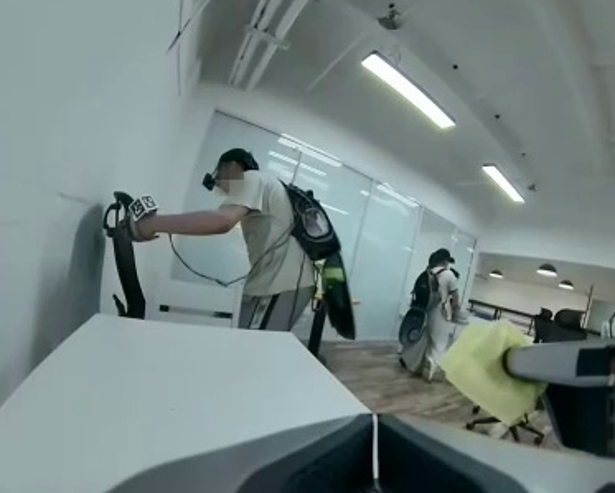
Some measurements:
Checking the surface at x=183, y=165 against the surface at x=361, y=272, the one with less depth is the surface at x=183, y=165.
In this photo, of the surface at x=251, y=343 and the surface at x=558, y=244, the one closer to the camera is the surface at x=251, y=343.
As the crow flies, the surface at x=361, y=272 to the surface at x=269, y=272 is 2.4 m.
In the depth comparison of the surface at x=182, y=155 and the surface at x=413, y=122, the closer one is the surface at x=182, y=155.
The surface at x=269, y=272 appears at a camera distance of 1.1 m.
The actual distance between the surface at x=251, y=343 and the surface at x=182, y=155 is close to 2.4 m.
